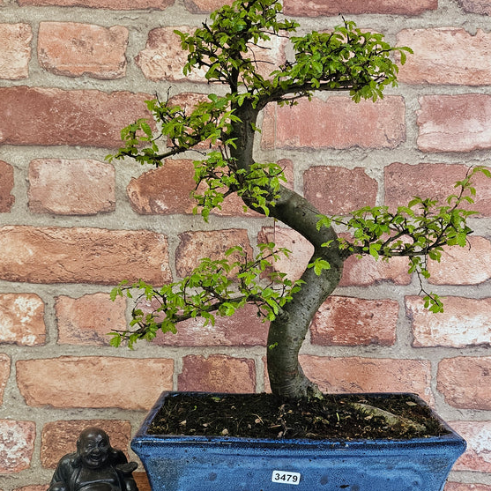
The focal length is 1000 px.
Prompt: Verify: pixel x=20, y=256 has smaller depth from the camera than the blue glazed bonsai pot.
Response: no

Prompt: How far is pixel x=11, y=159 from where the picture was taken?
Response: The photo places pixel x=11, y=159 at a depth of 1011 mm.

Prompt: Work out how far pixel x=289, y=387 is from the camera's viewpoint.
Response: From where the picture was taken, pixel x=289, y=387 is about 899 mm away.

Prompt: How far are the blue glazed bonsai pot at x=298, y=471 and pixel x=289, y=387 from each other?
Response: Measured point to point, the blue glazed bonsai pot at x=298, y=471 and pixel x=289, y=387 are 102 mm apart.

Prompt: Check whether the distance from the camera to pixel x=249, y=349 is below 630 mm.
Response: no

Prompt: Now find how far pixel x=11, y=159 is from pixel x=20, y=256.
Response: In the real scene, pixel x=20, y=256 and pixel x=11, y=159 are separated by 99 mm, point to point.

